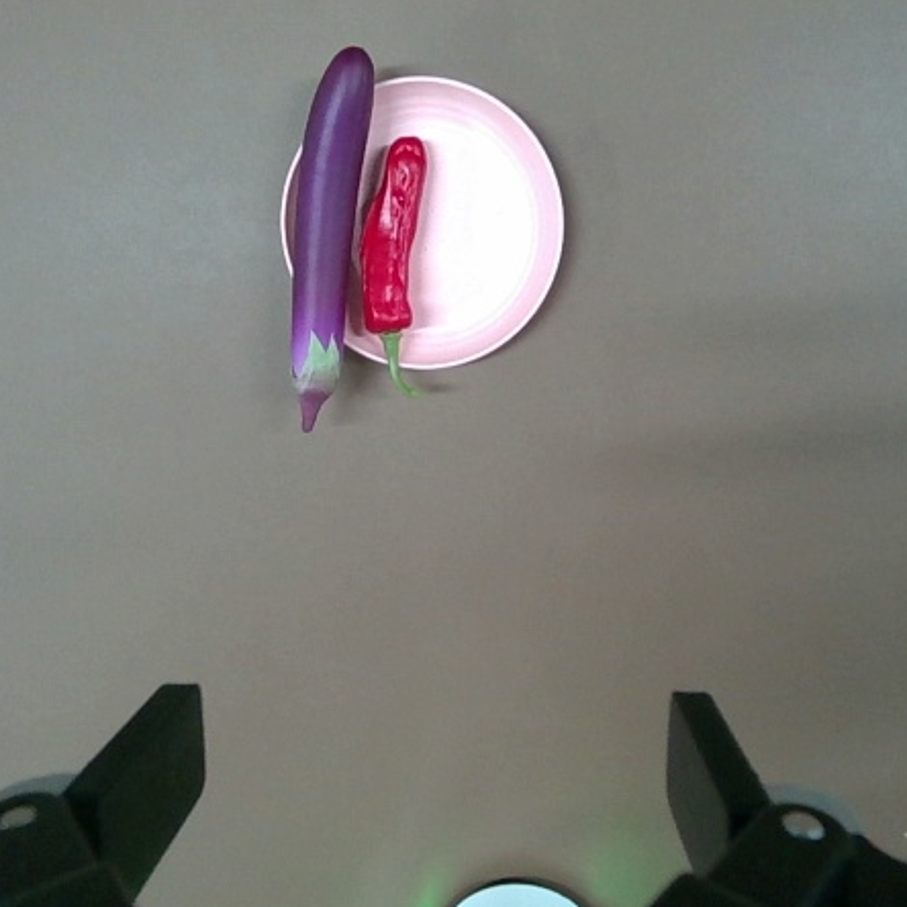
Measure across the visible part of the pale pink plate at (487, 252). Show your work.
True size ≈ 18.9 cm
Edge pixels: (426, 76), (500, 346)
Apparent size = √((500 - 426)² + (346 - 76)²) = 280 px
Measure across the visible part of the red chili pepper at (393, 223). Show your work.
True size ≈ 14.9 cm
Edge pixels: (387, 357), (397, 139)
Apparent size = √((397 - 387)² + (357 - 139)²) = 218 px
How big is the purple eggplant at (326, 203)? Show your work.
True size ≈ 23.6 cm
Edge pixels: (301, 411), (345, 50)
Apparent size = √((345 - 301)² + (411 - 50)²) = 364 px
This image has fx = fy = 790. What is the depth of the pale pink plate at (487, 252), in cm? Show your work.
Depth = focal length · true size / apparent size = 790 · 18.9 / 280 = 53.3 cm
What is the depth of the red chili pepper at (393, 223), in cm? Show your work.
Depth = focal length · true size / apparent size = 790 · 14.9 / 218 = 54.0 cm
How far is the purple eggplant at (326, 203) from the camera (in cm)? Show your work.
Depth = focal length · true size / apparent size = 790 · 23.6 / 364 = 51.2 cm
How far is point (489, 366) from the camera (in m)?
0.596
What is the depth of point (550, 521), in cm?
62.1
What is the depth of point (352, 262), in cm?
56.7
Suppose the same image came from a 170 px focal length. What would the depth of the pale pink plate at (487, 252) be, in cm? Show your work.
Depth = focal length · true size / apparent size = 170 · 18.9 / 280 = 11.5 cm
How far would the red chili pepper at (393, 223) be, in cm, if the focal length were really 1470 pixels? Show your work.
Depth = focal length · true size / apparent size = 1470 · 14.9 / 218 = 100.5 cm
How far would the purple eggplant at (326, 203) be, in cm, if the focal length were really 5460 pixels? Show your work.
Depth = focal length · true size / apparent size = 5460 · 23.6 / 364 = 354.0 cm
